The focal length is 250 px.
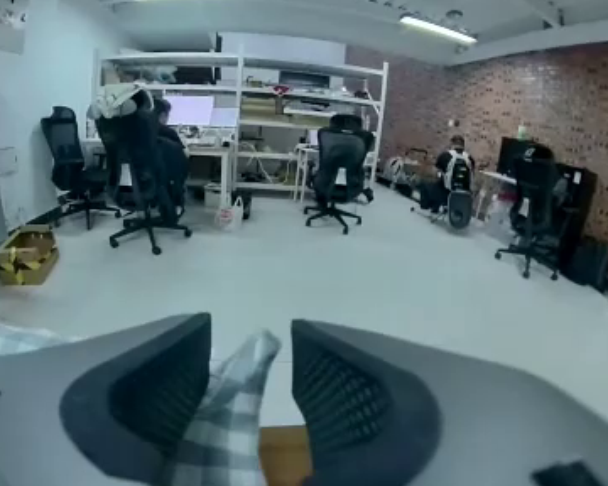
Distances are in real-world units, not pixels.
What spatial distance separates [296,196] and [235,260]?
1.74 m

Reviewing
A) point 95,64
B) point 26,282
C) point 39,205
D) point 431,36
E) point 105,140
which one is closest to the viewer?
point 26,282

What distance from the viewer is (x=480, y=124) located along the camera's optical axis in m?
3.39

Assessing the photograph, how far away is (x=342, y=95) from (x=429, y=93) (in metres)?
2.53

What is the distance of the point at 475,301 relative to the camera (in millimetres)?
1750

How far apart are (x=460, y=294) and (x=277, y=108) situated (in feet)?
8.94

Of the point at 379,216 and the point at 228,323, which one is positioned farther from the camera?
the point at 379,216

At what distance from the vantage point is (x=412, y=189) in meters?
4.36

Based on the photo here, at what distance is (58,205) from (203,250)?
1.71m

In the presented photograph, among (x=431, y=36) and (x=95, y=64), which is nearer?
(x=95, y=64)

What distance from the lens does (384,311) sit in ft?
5.17

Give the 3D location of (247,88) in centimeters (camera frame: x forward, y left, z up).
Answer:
(267.2, 64.5, 188.7)

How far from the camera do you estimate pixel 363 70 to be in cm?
285.9

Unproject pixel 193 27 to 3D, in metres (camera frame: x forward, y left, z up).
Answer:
(2.547, 1.468, 3.034)

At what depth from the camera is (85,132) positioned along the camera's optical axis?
2161 millimetres

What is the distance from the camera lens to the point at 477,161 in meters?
3.57

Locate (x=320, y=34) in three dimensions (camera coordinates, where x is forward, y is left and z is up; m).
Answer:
(2.972, -0.362, 2.994)

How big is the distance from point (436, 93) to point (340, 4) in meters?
2.63

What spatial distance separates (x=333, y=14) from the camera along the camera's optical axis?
110.36 inches

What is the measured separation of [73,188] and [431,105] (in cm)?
572.5

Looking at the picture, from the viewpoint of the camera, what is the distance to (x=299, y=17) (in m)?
2.76

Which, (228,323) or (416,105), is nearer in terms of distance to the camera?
(228,323)

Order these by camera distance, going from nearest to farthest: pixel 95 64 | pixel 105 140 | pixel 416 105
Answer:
pixel 105 140 → pixel 95 64 → pixel 416 105
